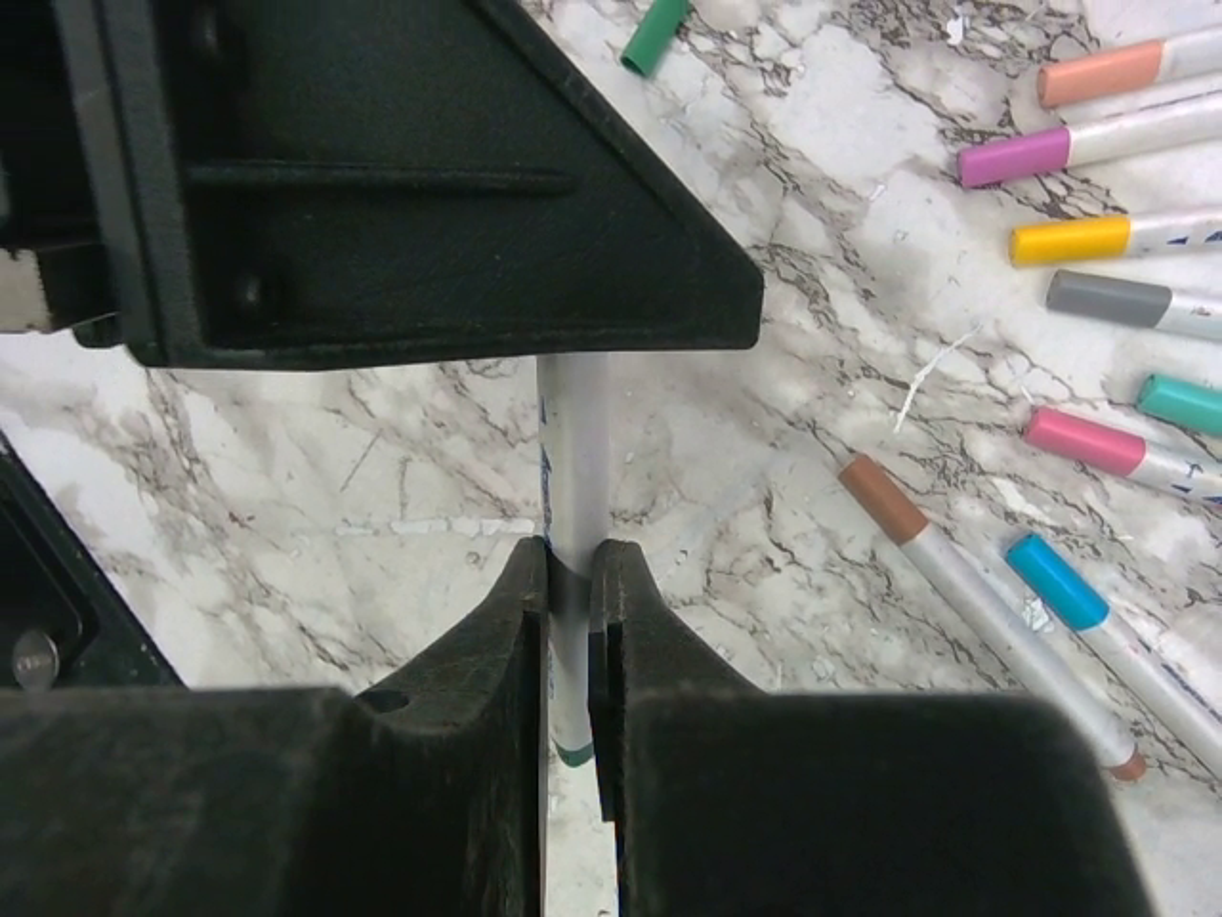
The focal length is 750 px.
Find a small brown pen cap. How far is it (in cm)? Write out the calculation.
Location: (863, 478)
Edge pixels: (850, 463), (915, 535)
Apparent size = sqrt((915 - 850)^2 + (535 - 463)^2) = 97 px
True size ≈ 3.0 cm
Distance = focal length * true size / apparent size = 750 * 3.0 / 97 = 23.2 cm
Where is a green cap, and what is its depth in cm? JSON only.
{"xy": [1180, 402], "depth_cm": 21.6}
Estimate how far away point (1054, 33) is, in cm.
23.7
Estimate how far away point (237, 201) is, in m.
0.097
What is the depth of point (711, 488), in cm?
26.7
